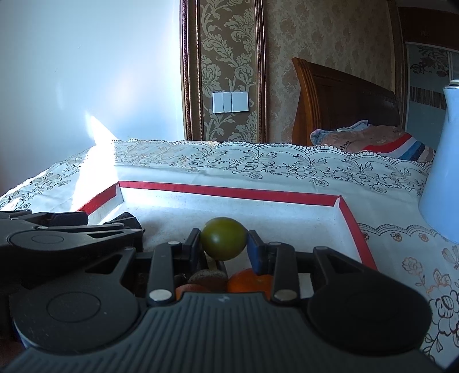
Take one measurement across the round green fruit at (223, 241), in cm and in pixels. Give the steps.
Real span ≈ 2.8 cm
Opposite edges: (223, 217), (223, 260)
Apparent span = 260 − 217 = 43 px
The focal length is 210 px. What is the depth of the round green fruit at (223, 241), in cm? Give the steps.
Distance from the camera = focal length × real span / apparent span = 210 × 2.8 / 43 = 13.7 cm
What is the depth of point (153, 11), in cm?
63.3
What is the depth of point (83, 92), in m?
0.66
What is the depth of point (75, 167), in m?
0.46
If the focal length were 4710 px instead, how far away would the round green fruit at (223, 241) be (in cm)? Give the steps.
Distance from the camera = focal length × real span / apparent span = 4710 × 2.8 / 43 = 306.7 cm
